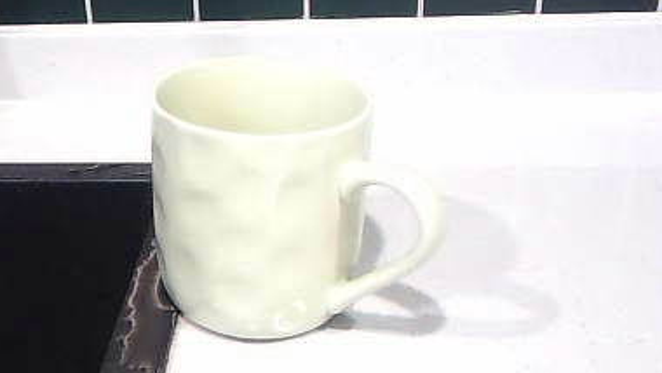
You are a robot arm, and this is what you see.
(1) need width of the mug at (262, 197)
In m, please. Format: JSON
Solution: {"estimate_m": 0.111}
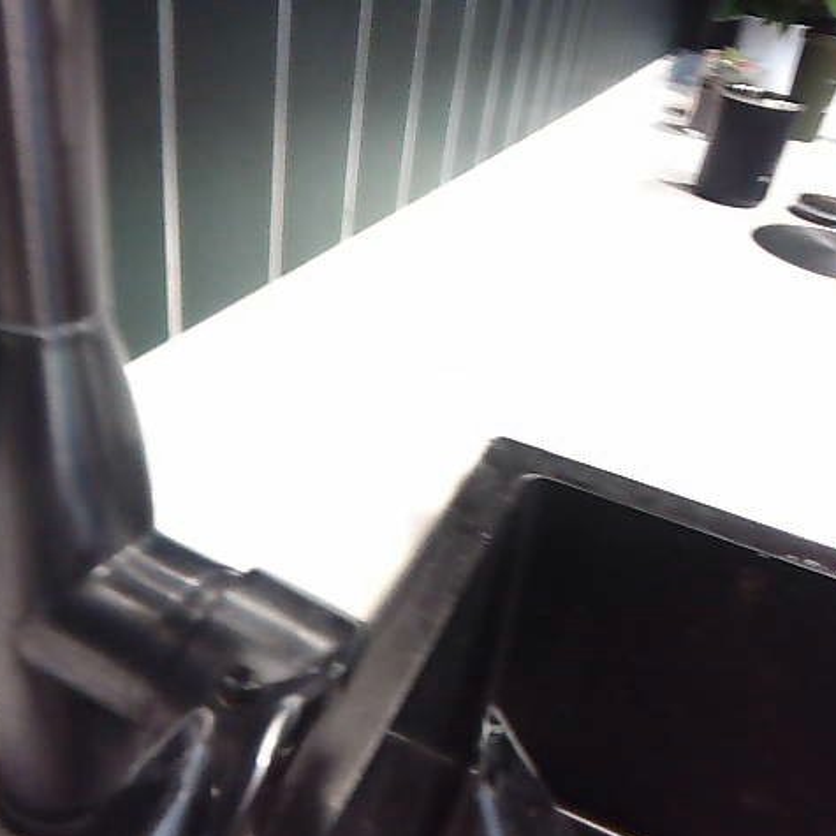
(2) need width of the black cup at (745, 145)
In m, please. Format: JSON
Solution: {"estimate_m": 0.073}
